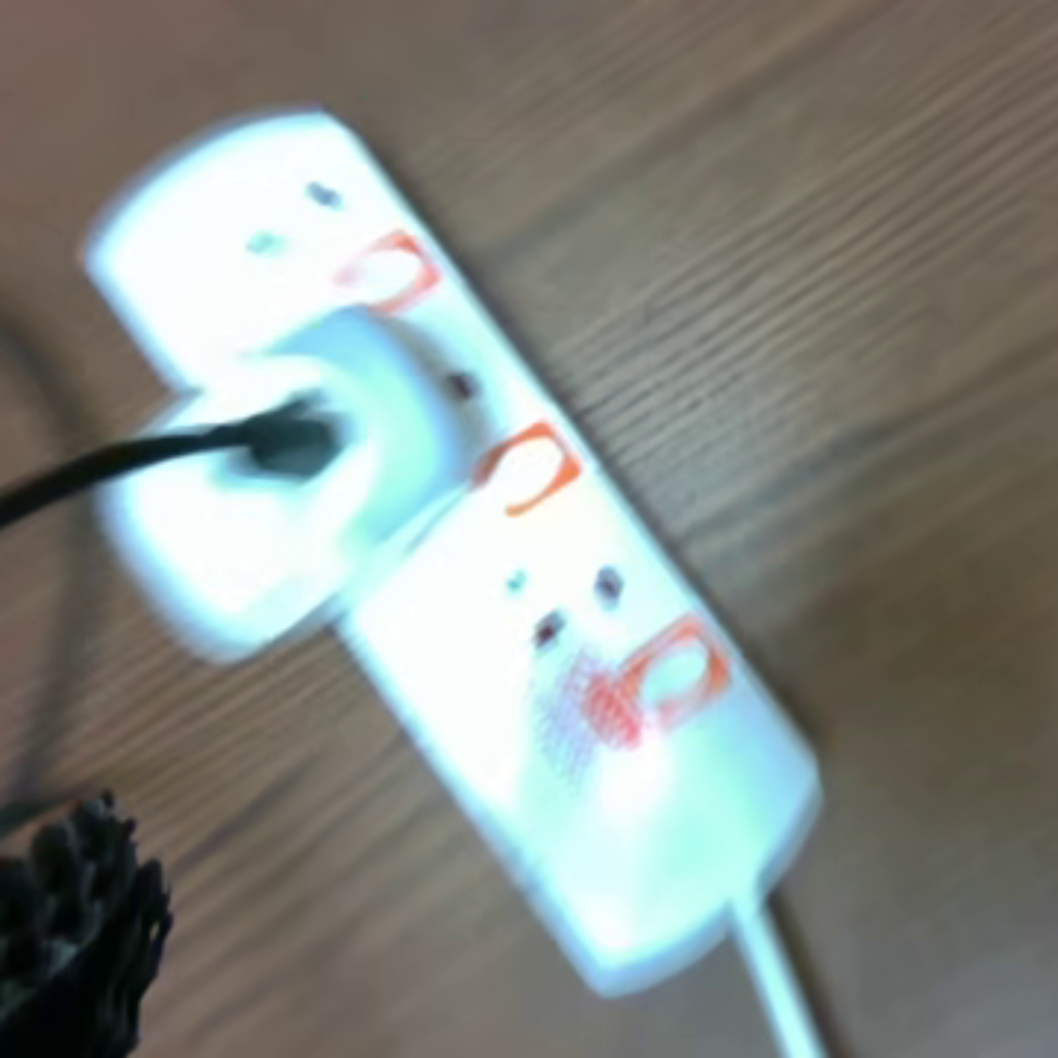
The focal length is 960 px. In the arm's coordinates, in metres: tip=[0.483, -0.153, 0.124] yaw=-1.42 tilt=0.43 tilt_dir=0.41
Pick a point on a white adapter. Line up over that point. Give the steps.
White adapter: at (271, 501)
Going straight down, the gripper lands at: (700, 680)
Error right in the image: about -0.081 m
Error up in the image: about 0.038 m
Image right, in the arm's axes = (cos(yaw), sin(yaw)) = (cos(-1.42), sin(-1.42)) = (0.150, -0.989)
Image up, in the arm's axes = (-sin(yaw), cos(yaw)) = (0.989, 0.150)
Move = error right * image right + error up * image up = -0.081 * (0.150, -0.989) + 0.038 * (0.989, 0.150) = (0.025, 0.086) m
Goal = tip + move = (0.483, -0.153) + (0.025, 0.086) = (0.508, -0.067) m
Distance to move = sqrt(0.025^2 + 0.086^2) = 0.090 m
Already lined up (within 0.02 m)? 0.090 >= 0.02, so no
